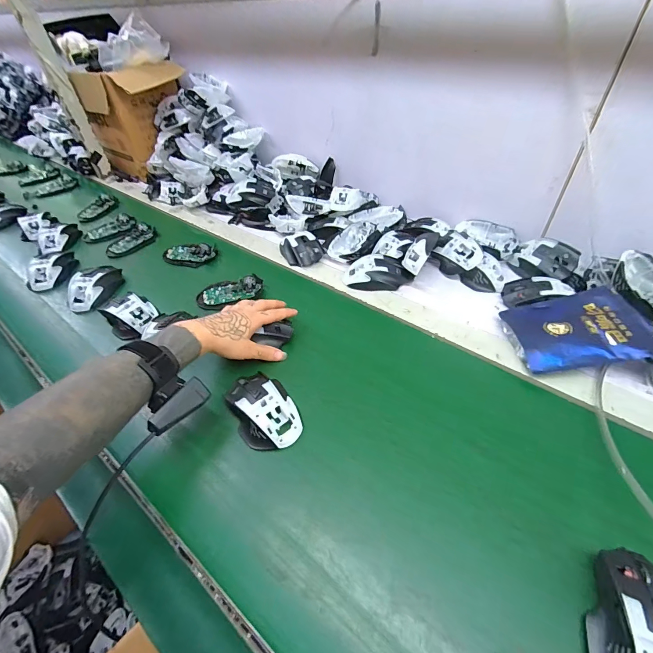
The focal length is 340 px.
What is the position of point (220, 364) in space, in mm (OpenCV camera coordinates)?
(-161, 58, 520)

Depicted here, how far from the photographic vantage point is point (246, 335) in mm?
471

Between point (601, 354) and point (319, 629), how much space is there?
1.473 feet

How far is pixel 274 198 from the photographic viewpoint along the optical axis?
2.603 feet

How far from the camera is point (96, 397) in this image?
12.29 inches

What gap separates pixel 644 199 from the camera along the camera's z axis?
496 millimetres

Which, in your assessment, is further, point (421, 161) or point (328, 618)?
point (421, 161)

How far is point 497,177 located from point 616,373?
1.248 feet

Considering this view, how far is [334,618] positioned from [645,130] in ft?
2.238

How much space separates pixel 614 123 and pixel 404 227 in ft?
1.170

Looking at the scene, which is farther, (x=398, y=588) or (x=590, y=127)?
(x=590, y=127)

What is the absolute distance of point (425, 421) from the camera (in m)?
0.426

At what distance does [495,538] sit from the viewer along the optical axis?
1.100ft

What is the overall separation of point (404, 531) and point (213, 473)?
0.218 metres

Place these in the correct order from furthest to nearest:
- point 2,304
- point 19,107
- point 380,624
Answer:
point 19,107 → point 2,304 → point 380,624

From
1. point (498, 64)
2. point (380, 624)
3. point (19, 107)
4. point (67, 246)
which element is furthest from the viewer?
point (19, 107)

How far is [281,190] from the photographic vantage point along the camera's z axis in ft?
2.705

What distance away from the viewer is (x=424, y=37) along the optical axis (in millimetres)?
574

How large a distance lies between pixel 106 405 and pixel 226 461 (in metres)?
0.153

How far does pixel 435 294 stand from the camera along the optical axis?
0.592 meters

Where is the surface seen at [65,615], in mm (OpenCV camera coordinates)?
(-485, 536, 638)

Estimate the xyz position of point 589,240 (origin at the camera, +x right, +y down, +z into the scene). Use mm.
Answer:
(412, -135, 538)
